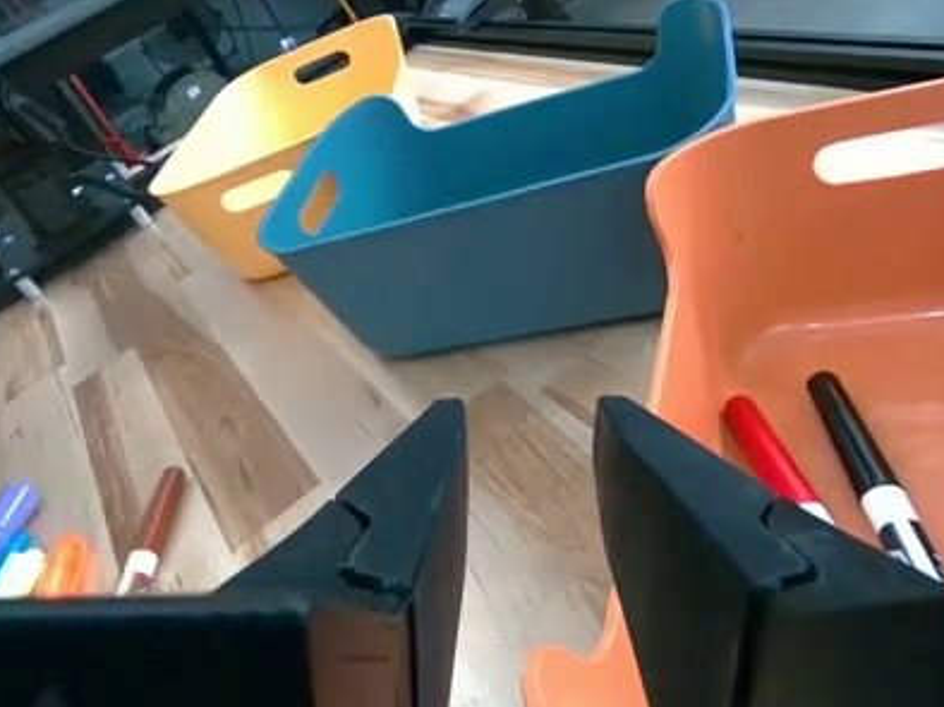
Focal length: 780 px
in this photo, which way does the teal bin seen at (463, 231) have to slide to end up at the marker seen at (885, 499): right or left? Right.
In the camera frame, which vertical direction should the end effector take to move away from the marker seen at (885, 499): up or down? Up.
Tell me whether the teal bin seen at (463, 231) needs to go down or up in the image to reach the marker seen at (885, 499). Down.
